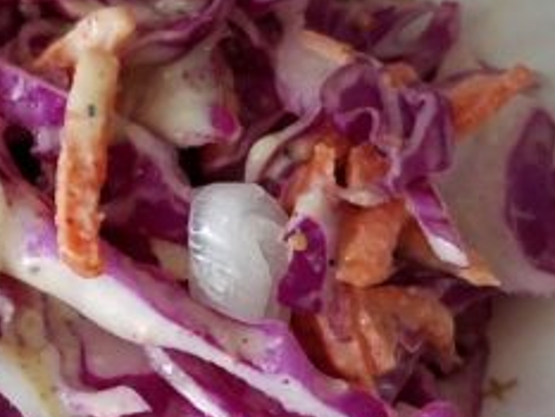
**What distance is the shredded carrot at <89, 132> from the camera at (inches)?**
14.9 inches

**What's the camera's distance to the point at <122, 220> (inches)?**
15.3 inches

**Quick sanity check: the point at <298, 237> more than 40 inches out from the camera?**
no

**What's the distance between the shredded carrot at <89, 132> and the point at <122, 220> (inches)?**
0.6 inches

**Give me the depth of the point at <282, 411>. [inches]**
15.0 inches

**Please report the distance between the lens and the point at <110, 89>. [inches]**
15.1 inches

